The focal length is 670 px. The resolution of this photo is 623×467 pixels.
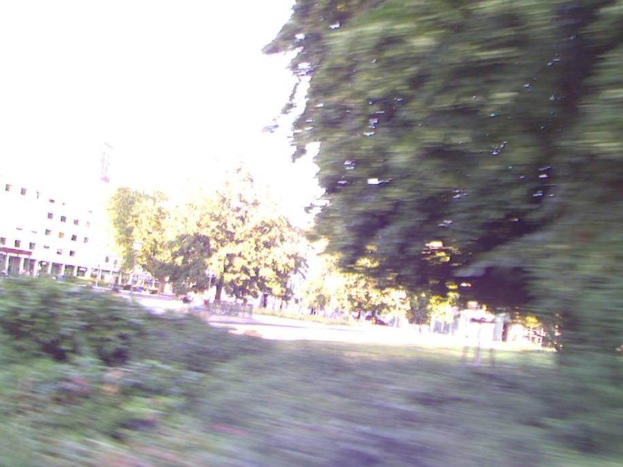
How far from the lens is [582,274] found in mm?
4621

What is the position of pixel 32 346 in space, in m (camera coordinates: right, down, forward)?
(-2.47, 0.96, 5.68)

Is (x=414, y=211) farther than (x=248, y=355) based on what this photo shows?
Yes

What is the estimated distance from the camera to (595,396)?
3635 mm

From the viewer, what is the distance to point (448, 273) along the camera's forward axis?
36.9 feet

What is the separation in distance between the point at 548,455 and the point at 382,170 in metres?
5.07

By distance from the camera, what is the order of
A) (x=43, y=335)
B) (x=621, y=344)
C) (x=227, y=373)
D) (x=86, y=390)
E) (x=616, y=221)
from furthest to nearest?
1. (x=43, y=335)
2. (x=227, y=373)
3. (x=616, y=221)
4. (x=86, y=390)
5. (x=621, y=344)

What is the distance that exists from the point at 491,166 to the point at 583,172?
2.23ft

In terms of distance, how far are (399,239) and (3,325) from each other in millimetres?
4461

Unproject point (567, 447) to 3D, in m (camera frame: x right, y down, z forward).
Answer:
(1.36, 1.11, 3.57)

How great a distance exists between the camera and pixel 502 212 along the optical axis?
7061 millimetres

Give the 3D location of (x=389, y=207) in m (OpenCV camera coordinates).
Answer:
(0.89, -0.27, 7.87)

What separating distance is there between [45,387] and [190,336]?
1.73 m

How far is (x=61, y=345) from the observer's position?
611cm

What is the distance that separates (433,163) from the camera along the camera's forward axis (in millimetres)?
5146

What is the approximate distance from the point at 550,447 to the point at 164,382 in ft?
8.44

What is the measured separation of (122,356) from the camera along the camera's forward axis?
21.5 ft

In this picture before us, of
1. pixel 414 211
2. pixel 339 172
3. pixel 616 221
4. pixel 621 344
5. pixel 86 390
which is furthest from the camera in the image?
pixel 339 172

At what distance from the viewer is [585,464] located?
3.42 metres

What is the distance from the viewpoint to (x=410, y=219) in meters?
7.67

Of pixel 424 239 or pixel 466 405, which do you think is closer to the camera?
pixel 466 405

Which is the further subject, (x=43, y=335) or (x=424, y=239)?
(x=424, y=239)

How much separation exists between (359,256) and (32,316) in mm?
6059
